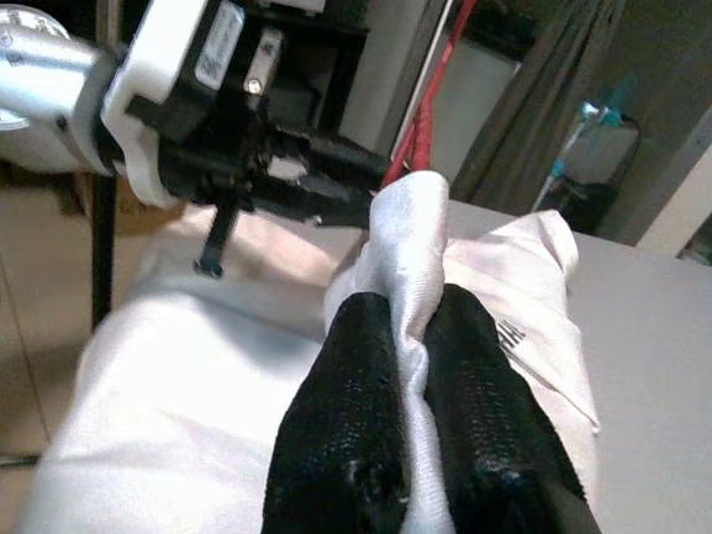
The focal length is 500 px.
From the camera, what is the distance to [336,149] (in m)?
0.235

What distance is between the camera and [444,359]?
0.070 m

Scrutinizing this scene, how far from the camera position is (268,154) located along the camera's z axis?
24.1cm

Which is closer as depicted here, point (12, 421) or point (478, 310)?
point (478, 310)

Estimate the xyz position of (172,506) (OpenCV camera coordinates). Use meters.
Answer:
(-0.069, 0.089, 0.185)

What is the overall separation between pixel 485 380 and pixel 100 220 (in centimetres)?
63.8

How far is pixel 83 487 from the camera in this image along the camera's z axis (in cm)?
18.3

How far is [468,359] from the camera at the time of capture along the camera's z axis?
0.069 m

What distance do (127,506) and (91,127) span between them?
15.5 centimetres

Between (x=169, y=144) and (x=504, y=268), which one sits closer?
(x=169, y=144)

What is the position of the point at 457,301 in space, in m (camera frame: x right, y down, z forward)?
(0.016, 0.005, 0.079)

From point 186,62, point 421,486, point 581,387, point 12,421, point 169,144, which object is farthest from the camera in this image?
point 12,421

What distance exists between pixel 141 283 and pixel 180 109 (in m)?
0.144

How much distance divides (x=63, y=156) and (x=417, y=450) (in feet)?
0.758

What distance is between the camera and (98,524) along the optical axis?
6.83 inches

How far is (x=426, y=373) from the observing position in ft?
0.234

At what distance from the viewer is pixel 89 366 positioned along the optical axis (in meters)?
0.233

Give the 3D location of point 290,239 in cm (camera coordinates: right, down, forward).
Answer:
(-4.6, -1.9, 34.9)

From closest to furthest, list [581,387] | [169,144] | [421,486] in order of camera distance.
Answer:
[421,486], [169,144], [581,387]

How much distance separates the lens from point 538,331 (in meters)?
0.328

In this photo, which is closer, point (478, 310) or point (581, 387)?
point (478, 310)

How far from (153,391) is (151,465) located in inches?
1.46
